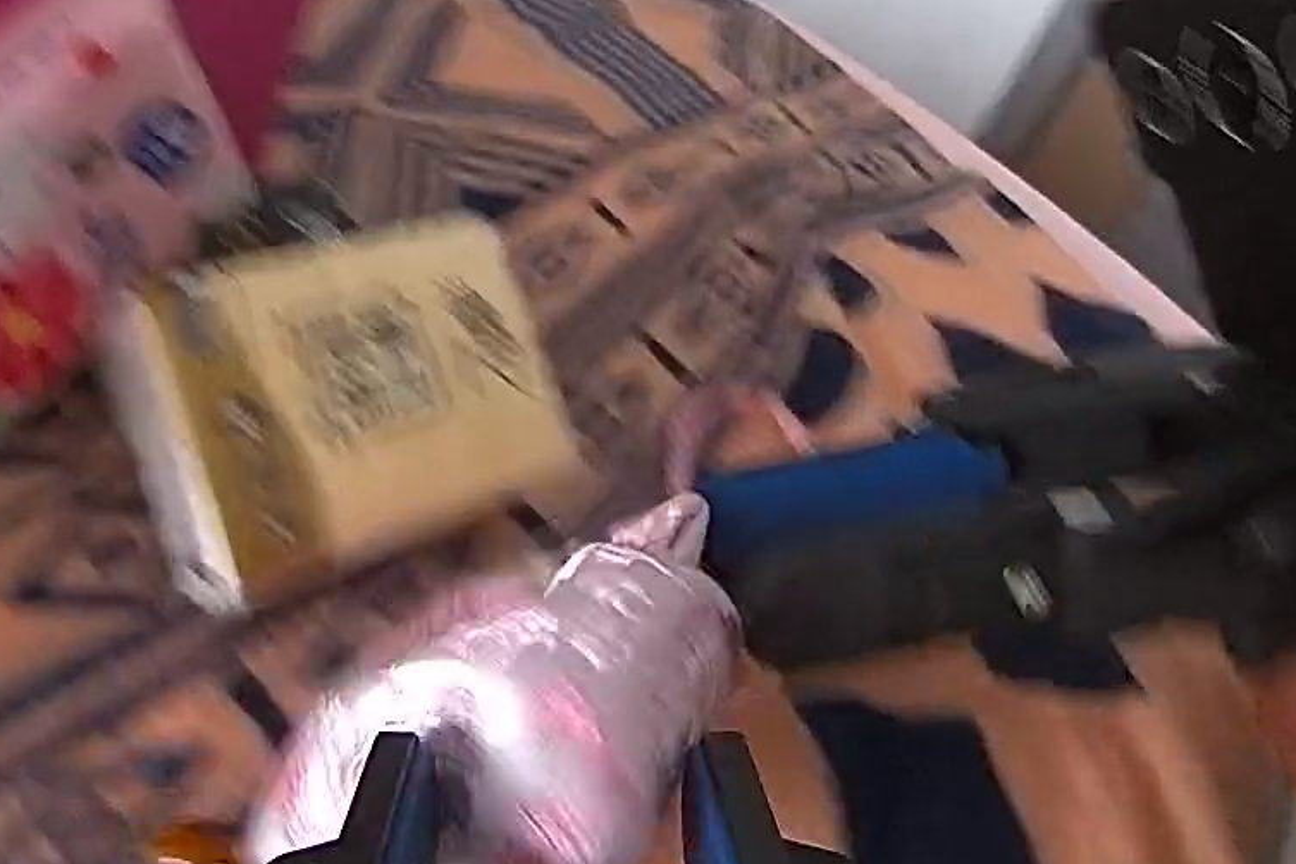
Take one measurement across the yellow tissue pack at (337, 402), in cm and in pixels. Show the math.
Actual span ≈ 5.3 cm
Edge pixels: (282, 248), (388, 546)
Span in the image = √((388 - 282)² + (546 - 248)²) = 316 px
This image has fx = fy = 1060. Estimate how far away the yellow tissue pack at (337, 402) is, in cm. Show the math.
Distance = focal length × actual span / span in the image = 1060 × 5.3 / 316 = 17.8 cm
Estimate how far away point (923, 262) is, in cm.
33.9
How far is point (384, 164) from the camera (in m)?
0.268
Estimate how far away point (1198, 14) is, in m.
0.147
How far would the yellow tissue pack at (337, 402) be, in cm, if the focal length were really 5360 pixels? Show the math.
Distance = focal length × actual span / span in the image = 5360 × 5.3 / 316 = 89.9 cm
